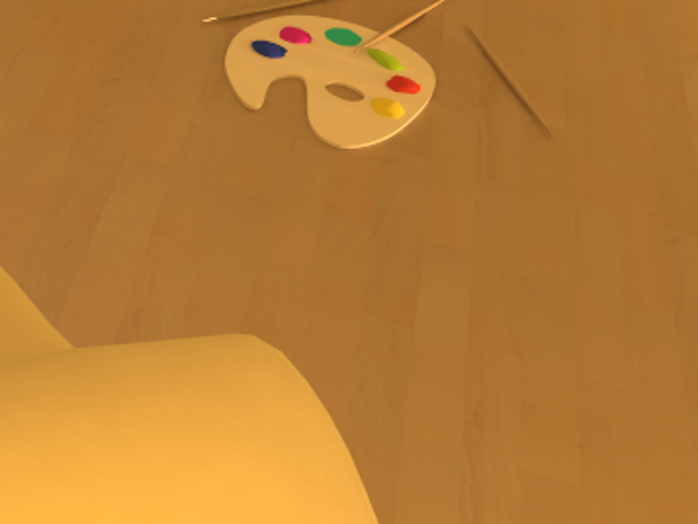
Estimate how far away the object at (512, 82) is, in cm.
260.2
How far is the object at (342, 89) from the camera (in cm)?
248.9
